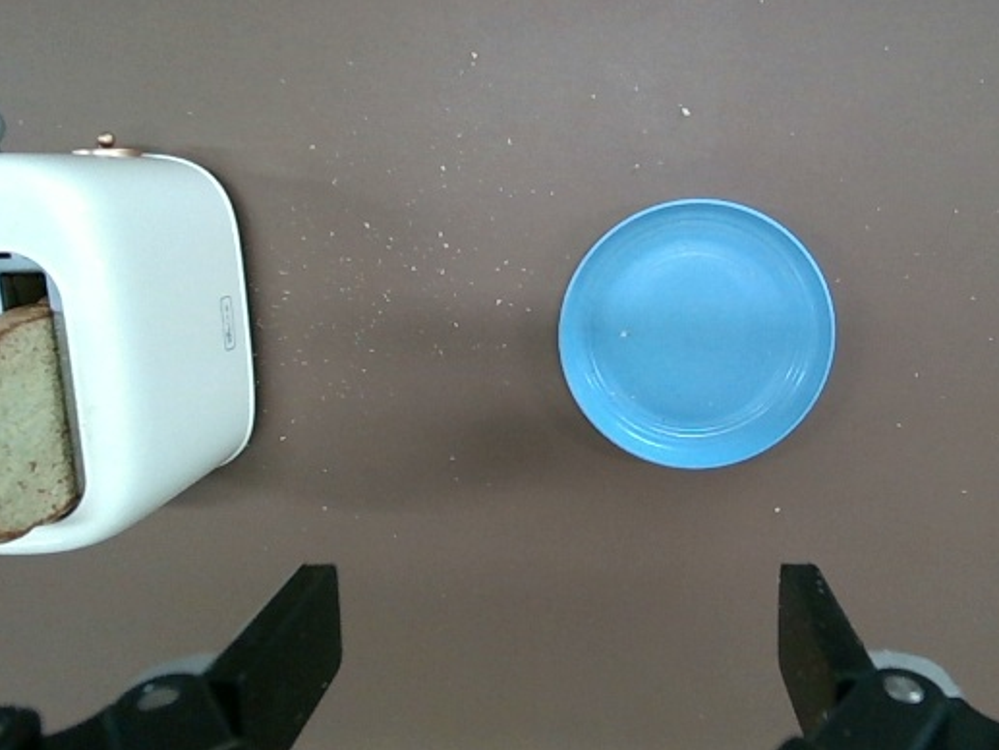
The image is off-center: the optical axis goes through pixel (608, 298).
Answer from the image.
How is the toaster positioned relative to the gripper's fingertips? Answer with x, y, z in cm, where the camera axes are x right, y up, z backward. (-25.9, 9.9, -24.9)
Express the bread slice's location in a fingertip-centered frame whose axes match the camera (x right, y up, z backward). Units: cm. (-28.5, -1.7, -21.4)
